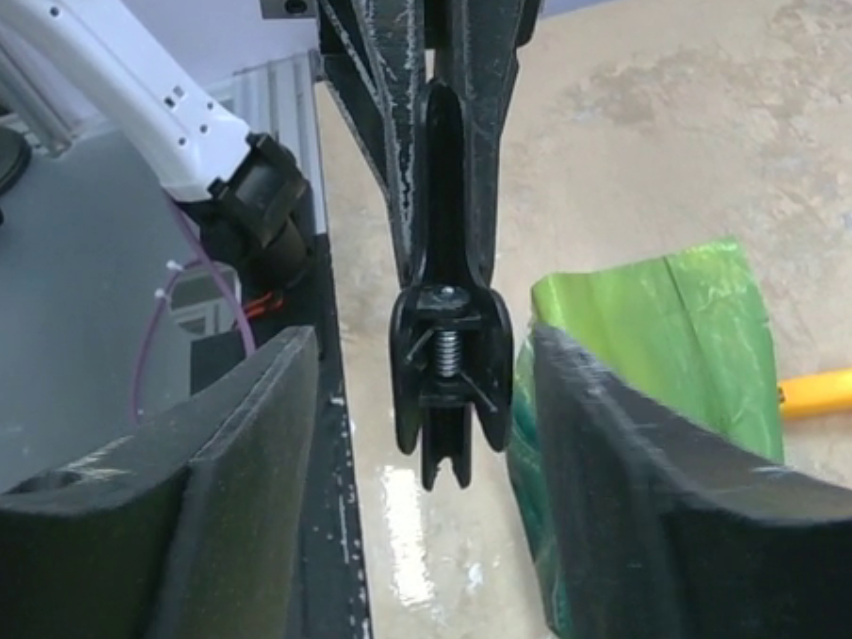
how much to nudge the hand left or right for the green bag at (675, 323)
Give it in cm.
12.1 cm right
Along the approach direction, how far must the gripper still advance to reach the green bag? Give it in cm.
Around 12.2 cm
